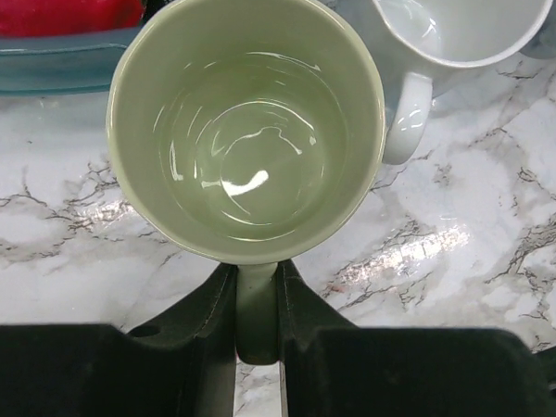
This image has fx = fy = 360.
Prompt: Which is closest to the camera between the green mug at (x=245, y=130) and the marble tabletop at (x=459, y=243)?
Response: the green mug

Prompt: Do you think the surface at (x=448, y=324) or the surface at (x=49, y=78) is closer to the camera?
Response: the surface at (x=49, y=78)

Prompt: When you look at this photo, can you tell me which of the two, the surface at (x=511, y=24) or the surface at (x=543, y=265), is positioned farther away from the camera that took it?
Response: the surface at (x=543, y=265)

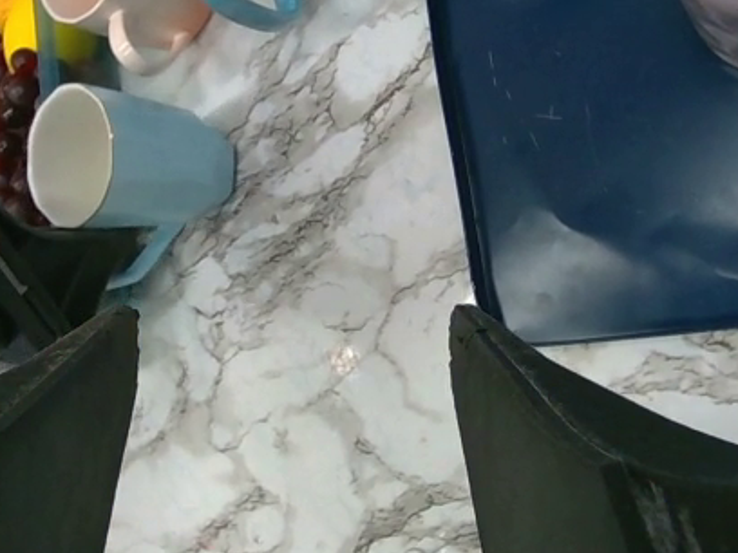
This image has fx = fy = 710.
Prompt: Which is closest to the camera between the surface at (x=342, y=60) and the surface at (x=646, y=65)?
Response: the surface at (x=646, y=65)

Prompt: Do you think the surface at (x=183, y=389) or the light blue mug at (x=147, y=163) is closer to the camera?
Response: the light blue mug at (x=147, y=163)

Prompt: When you look at this photo, can you tell me which of the two, the surface at (x=605, y=134) or the surface at (x=243, y=136), is positioned farther away from the camera that took it?
Response: the surface at (x=243, y=136)

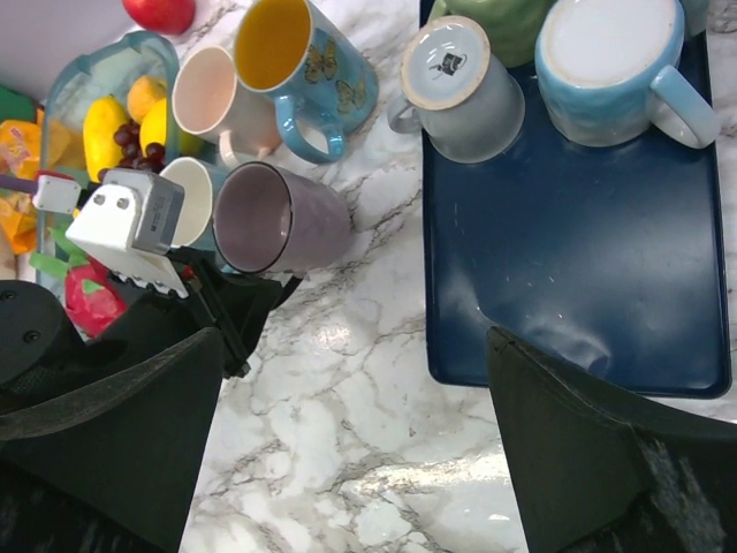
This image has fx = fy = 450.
Prompt: Which is closest to the camera between the blue butterfly mug at (x=305, y=58) and the surface at (x=259, y=402)?
Response: the blue butterfly mug at (x=305, y=58)

Prompt: Do you think the surface at (x=423, y=230) or the surface at (x=620, y=235) is closer to the camera?
Response: the surface at (x=620, y=235)

Prompt: When you look at this photo, can you tell me which of the two, the surface at (x=214, y=452) or the surface at (x=499, y=33), is positioned farther away from the camera that took it?
Response: the surface at (x=214, y=452)

